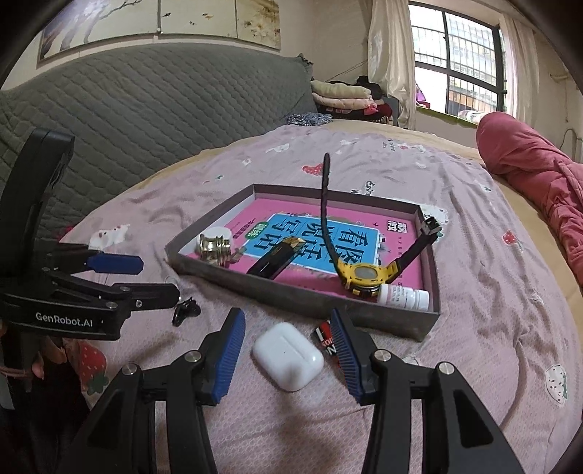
How far does the spot at pixel <107, 230> lie from the point of view of this shot (centimetres)?
30.9 centimetres
Quick check: how far is the spot at pixel <394, 214> from the spot at pixel <107, 230> (centimetres)?
50.8 centimetres
What's farther from the viewpoint: the spot at pixel <251, 263> or the spot at pixel <262, 281>?
The spot at pixel <251, 263>
